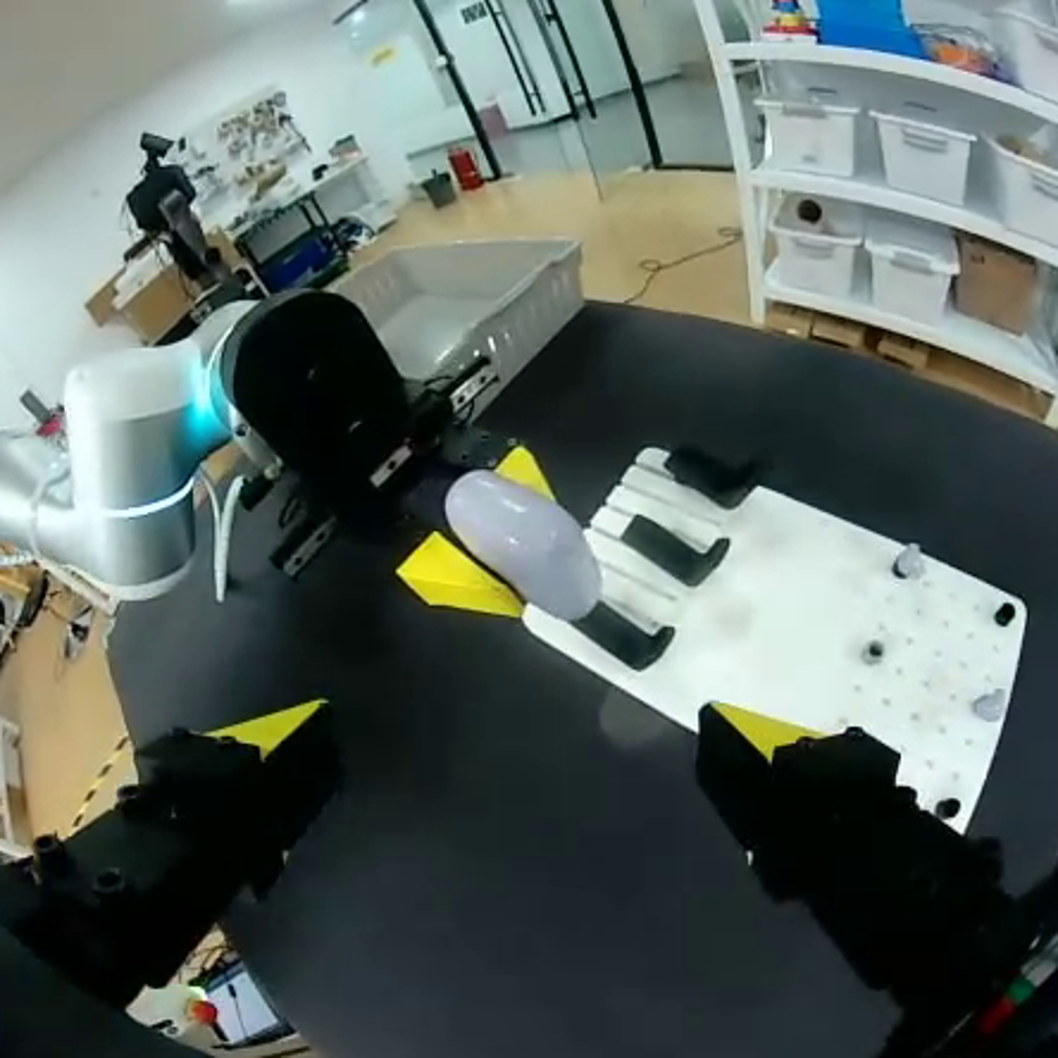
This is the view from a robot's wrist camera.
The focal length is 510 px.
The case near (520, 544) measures 1 in across.
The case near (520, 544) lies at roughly 6 in from the camera.
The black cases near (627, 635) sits 10 in from the camera.
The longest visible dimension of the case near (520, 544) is 2 in.
